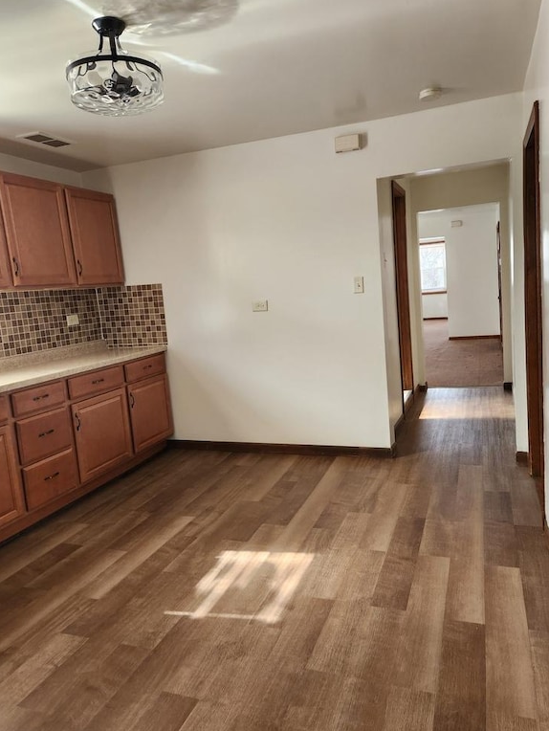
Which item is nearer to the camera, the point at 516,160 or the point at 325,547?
the point at 325,547

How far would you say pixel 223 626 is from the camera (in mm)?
2234

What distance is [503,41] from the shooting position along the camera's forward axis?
2.69 meters

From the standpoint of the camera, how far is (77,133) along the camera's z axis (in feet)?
11.7

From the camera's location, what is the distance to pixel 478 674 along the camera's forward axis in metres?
1.85

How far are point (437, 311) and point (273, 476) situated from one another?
34.8 feet

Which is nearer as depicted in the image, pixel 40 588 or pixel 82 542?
pixel 40 588

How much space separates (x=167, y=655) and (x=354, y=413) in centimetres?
242

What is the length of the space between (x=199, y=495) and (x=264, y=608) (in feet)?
4.67

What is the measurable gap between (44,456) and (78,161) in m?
2.29

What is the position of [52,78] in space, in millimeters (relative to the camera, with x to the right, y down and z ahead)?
(-1032, -1329, 2680)

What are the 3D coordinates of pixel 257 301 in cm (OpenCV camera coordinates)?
(-13, -48, 434)

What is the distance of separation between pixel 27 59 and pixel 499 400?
4.67 metres

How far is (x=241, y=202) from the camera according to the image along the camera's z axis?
4.27 metres

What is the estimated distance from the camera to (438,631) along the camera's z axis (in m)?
2.09

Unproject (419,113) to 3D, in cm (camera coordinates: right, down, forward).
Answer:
(93, -162, 370)

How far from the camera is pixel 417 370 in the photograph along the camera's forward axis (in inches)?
240

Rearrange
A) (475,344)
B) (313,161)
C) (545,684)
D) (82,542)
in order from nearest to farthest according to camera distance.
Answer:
(545,684)
(82,542)
(313,161)
(475,344)

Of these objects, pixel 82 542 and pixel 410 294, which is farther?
pixel 410 294

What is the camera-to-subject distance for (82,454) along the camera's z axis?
3692mm

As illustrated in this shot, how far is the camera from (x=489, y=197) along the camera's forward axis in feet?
19.5

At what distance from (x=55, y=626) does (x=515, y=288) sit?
3.19 m

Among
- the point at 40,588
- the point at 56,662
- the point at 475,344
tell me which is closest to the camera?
the point at 56,662
